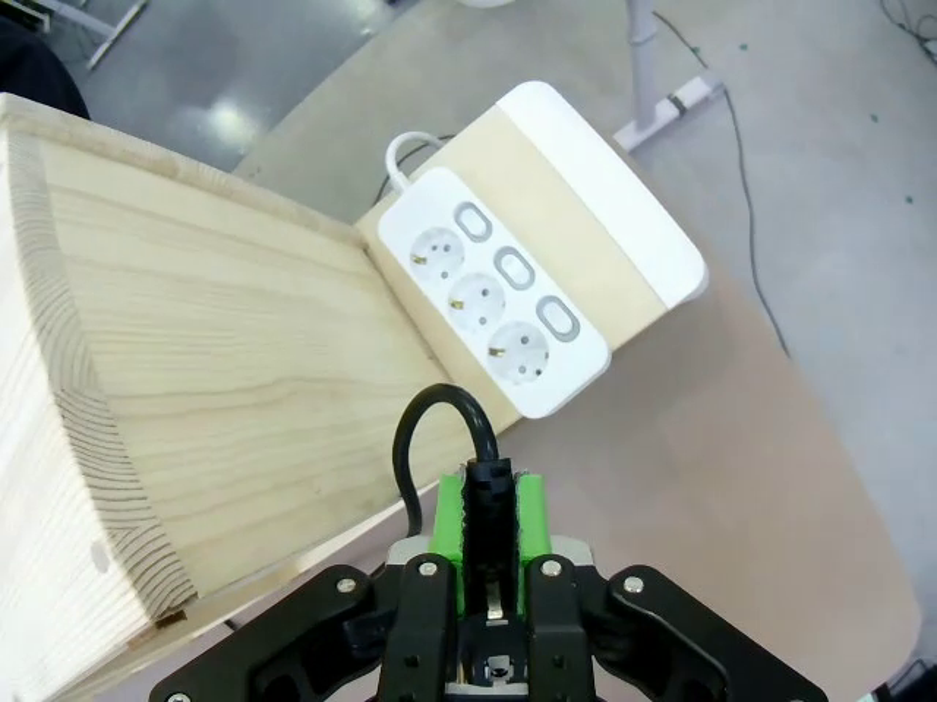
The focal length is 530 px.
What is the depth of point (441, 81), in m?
1.493
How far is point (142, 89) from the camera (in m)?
1.962
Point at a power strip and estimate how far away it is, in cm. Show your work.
Pixel: (498, 293)
Endpoints: (450, 325), (532, 257)
Span in pixels = √((532 − 450)² + (325 − 257)²) = 107 px
Physical span ≈ 6.9 cm
Distance from the camera = focal length × physical span ÷ span in pixels = 530 × 6.9 ÷ 107 = 34.2 cm
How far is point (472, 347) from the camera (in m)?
0.337
